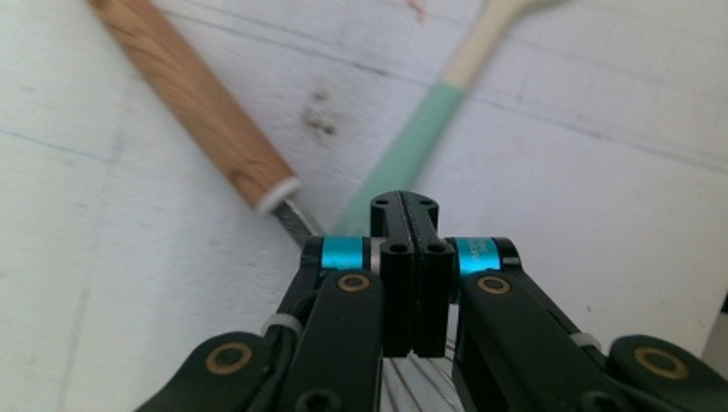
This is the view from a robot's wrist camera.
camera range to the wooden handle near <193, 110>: 13.6 centimeters
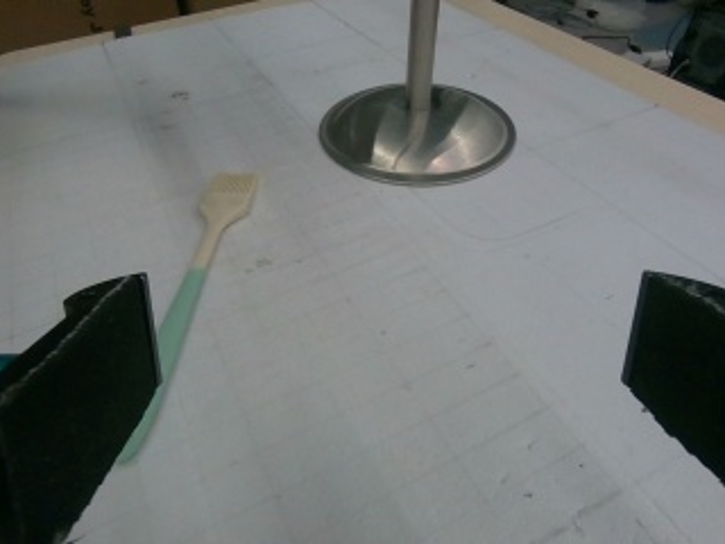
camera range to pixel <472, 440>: 20.6 centimeters
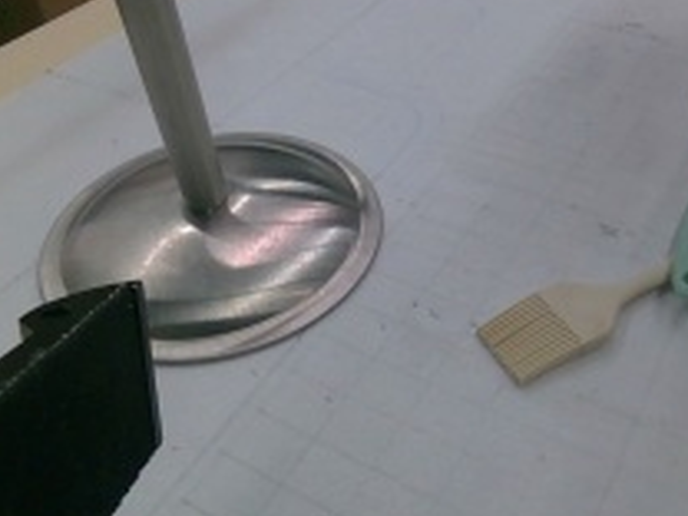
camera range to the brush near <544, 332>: 26.5 centimeters
